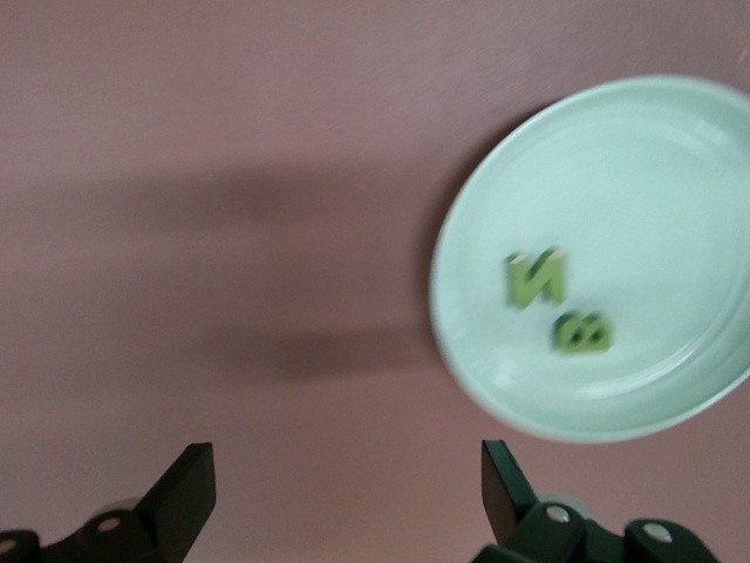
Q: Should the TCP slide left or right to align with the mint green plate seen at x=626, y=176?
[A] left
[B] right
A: [B] right
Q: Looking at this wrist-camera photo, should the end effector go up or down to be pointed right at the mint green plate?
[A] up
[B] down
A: [A] up
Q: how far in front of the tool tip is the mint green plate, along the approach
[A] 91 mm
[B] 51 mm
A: [A] 91 mm
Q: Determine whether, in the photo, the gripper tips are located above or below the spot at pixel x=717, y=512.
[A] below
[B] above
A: [B] above
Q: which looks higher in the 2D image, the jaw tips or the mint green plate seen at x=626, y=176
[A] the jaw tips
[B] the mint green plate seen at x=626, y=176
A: [B] the mint green plate seen at x=626, y=176
